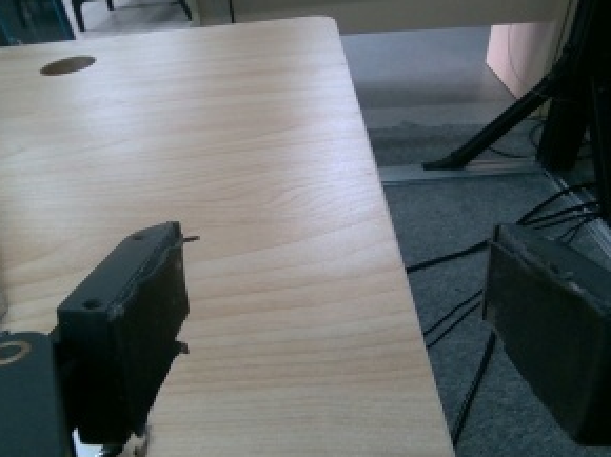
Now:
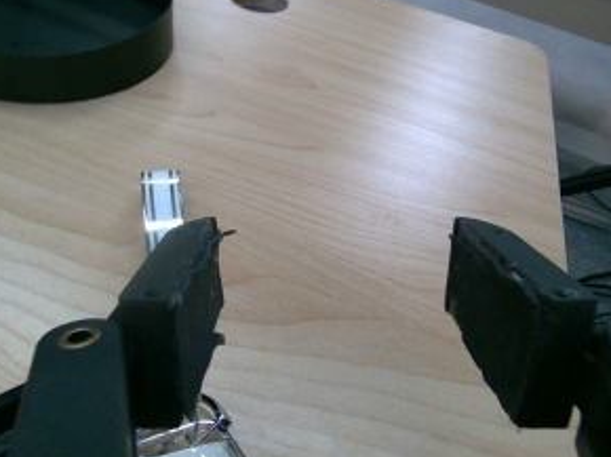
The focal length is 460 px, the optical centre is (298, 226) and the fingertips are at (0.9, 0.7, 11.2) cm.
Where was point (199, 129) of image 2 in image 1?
[11, 163]
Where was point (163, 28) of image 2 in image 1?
out of view
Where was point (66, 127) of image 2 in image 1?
out of view
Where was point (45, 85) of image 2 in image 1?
out of view
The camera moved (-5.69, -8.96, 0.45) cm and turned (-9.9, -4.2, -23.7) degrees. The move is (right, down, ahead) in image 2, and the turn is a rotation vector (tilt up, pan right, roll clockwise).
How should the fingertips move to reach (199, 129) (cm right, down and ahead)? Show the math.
Match in image 1: (11, 163)
Lens distortion: small
With the camera's turn undone = (11, 163) rotated by (9.9, 4.2, 23.7) degrees = (106, -22)
Disparity in y = -22 − 129 = -151 px
Pixels from centre = -22 − 226 = -248 px
Depth = (focal length × move down − pixels from centre × move ahead) / disparity = (460 × (-8.96) − (-248) × 0.45) / (-151) = (-4121.6 − (-111.6)) / (-151) = -4010 / (-151) = 26.6 cm
Right of the camera = (x − centre x) × depth / focal length = (199 − 298) × 26.6 / 460 = -5.7 cm
Down from the camera = (y − centre y) × depth / focal length = (129 − 226) × 26.6 / 460 = -5.6 cm
From the fingertips = (right, down, depth) − fingertips = (-5.7, -5.6, 26.6) − (0.9, 0.7, 11.2) = (-6.6, -6.3, 15.4) cm
Would closing now pinch that exact spot? no
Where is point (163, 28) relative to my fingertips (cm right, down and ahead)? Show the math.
Match in image 1: out of view, so can't triangulate
Depth ≈ 28.2 cm
Right of the camera ≈ -8.3 cm
Down from the camera ≈ -12.3 cm
From the fingertips = (right, down, depth) − fingertips = (-8.3, -12.3, 28.2) − (0.9, 0.7, 11.2) = (-9.2, -13.0, 17.0) cm
Would closing now pinch that exact spot? no
